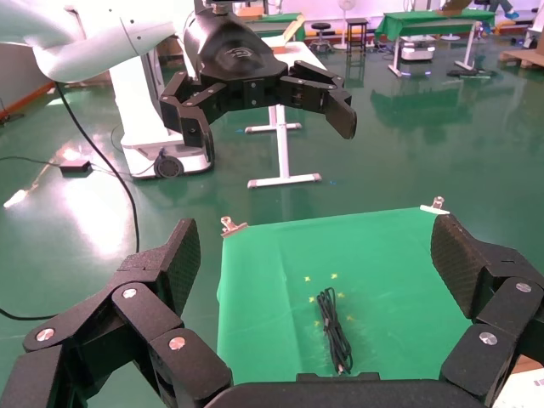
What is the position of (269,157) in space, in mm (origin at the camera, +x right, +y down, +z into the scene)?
(-6, -175, 1416)

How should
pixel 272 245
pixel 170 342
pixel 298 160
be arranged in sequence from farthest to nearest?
pixel 298 160 → pixel 272 245 → pixel 170 342

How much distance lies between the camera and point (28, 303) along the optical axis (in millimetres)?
815

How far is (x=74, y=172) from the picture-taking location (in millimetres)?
1394

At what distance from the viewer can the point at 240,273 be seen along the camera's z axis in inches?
30.01

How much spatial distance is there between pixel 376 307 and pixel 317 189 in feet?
1.917

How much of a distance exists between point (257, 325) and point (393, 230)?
39.6 centimetres

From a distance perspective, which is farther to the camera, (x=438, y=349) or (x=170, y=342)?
(x=438, y=349)

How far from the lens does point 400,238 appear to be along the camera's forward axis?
825 mm

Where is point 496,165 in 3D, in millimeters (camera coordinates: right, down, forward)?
(791, -136, 1258)

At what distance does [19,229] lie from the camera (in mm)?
1080

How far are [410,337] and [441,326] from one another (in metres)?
0.062

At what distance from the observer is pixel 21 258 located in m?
0.958

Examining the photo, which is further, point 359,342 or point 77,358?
point 359,342

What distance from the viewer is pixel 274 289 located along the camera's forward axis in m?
0.718

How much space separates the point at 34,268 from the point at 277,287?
62.0 centimetres

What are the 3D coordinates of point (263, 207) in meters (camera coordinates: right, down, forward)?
(-0.025, 0.012, 1.117)

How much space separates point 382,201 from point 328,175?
231 mm

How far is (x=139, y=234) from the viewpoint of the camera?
1.021 meters

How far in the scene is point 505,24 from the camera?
3.346 meters

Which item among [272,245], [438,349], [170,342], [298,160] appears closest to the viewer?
[170,342]

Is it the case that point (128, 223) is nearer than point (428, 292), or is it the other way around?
point (428, 292)

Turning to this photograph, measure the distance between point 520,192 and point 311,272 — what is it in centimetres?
78.0
